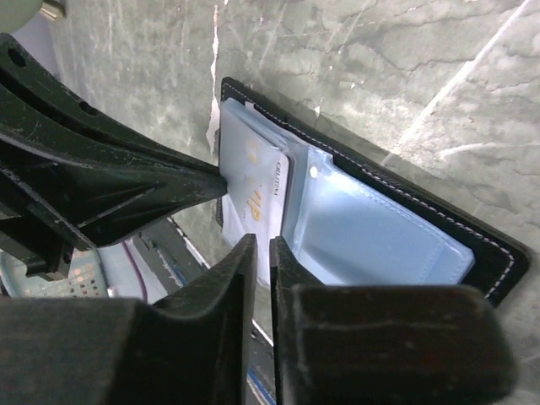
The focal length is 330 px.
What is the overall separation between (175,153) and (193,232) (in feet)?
0.407

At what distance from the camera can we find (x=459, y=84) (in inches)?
3.80

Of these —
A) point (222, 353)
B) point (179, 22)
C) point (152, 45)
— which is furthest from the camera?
point (152, 45)

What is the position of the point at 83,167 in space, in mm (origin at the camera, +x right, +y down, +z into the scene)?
(-84, -14, 145)

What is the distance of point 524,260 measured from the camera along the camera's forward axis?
0.303 feet

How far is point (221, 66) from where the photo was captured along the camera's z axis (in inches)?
7.37

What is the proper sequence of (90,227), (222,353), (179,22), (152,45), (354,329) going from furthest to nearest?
(152,45) > (179,22) > (90,227) > (222,353) > (354,329)

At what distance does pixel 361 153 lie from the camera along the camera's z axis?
0.426 ft

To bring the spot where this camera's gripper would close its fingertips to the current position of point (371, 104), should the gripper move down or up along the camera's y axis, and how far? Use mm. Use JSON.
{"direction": "up", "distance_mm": 52}

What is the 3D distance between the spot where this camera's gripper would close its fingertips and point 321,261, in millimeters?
26

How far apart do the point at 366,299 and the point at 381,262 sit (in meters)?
0.097

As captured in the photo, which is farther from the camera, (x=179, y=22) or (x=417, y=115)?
(x=179, y=22)

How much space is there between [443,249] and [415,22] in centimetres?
7.1

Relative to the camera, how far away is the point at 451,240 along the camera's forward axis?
0.103m

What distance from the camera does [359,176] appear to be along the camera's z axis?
0.126 meters

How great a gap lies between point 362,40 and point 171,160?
111mm

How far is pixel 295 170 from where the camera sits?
14.3cm

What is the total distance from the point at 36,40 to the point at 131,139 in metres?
0.553

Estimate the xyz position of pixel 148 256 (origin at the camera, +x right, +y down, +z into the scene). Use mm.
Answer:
(-160, 71, 414)

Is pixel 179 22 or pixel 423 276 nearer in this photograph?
pixel 423 276

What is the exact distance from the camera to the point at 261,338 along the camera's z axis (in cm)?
24.3

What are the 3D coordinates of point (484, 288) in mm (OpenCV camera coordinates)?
(64, 27, 101)

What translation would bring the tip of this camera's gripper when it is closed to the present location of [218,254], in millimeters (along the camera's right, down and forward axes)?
(-42, 26, 113)

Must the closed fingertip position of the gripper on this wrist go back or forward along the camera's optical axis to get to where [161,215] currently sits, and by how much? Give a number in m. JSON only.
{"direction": "forward", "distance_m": 0.040}

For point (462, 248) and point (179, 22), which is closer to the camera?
point (462, 248)

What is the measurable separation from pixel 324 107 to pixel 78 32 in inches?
16.06

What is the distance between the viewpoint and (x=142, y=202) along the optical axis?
18.1 cm
